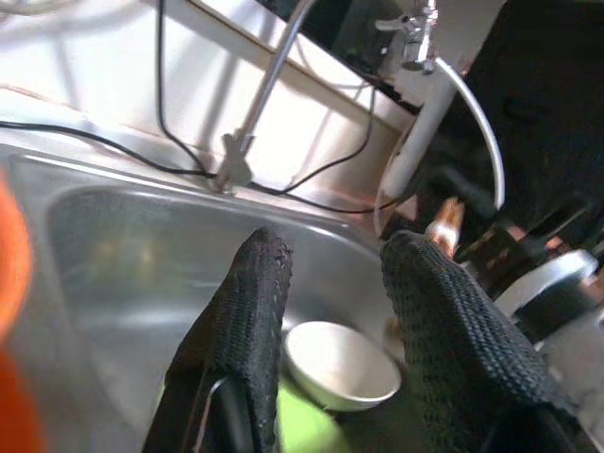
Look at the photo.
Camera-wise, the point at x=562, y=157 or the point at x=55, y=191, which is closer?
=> the point at x=55, y=191
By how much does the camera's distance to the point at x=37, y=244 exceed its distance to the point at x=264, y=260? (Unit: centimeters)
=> 16.7 centimeters
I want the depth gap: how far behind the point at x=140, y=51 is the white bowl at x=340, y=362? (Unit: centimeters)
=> 12.5 centimeters
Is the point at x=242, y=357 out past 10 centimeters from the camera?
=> no
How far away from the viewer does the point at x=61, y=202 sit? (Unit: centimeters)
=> 32.3 centimeters
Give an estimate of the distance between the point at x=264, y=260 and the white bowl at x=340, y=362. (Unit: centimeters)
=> 52.6 centimeters
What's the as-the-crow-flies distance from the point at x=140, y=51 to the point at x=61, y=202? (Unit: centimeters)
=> 22.3 centimeters
